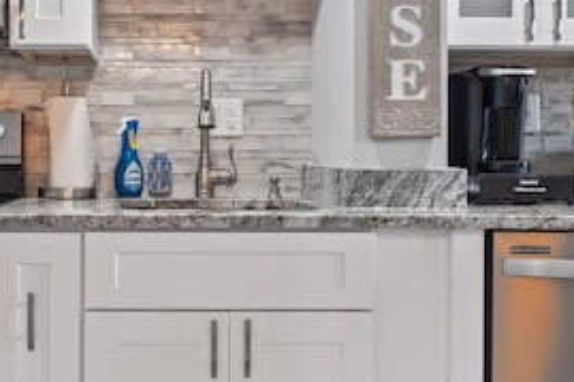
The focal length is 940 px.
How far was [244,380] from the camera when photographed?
2.24 meters

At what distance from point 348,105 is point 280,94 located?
479 millimetres

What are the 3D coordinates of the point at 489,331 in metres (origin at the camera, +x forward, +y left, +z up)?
(2.33, -0.48, -0.34)

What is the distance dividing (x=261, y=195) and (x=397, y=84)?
0.66 meters

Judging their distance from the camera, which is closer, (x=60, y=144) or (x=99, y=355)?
(x=99, y=355)

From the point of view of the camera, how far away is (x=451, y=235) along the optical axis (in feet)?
7.61

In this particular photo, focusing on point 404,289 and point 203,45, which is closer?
point 404,289

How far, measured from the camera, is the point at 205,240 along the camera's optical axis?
2213 millimetres

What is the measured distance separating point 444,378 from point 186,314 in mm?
639

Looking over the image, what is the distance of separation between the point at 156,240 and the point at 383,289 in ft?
1.83

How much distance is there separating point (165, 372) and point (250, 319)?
24 centimetres

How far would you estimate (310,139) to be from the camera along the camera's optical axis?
9.75 ft

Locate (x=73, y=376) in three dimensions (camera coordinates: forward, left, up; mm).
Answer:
(2176, 504, -439)

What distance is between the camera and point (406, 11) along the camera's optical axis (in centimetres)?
250

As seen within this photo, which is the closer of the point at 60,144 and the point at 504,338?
the point at 504,338

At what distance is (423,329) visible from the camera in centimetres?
232

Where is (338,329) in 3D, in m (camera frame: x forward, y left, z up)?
(2.27, -0.12, -0.33)

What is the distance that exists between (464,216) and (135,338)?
83 centimetres

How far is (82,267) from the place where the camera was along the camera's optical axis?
2.18m

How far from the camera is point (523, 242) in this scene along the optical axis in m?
2.32

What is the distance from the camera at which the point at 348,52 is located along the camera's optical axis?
8.31ft
